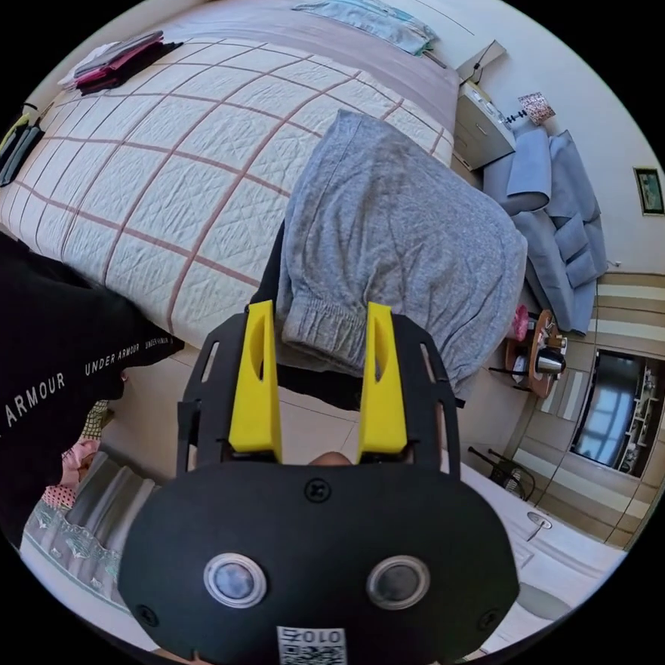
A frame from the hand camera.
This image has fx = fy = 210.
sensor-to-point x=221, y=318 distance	12 in
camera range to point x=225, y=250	12 in
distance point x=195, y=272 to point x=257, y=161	10 in
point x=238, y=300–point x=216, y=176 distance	9 in
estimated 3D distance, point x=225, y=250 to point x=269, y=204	5 in
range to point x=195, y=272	12 in
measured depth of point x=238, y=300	13 in
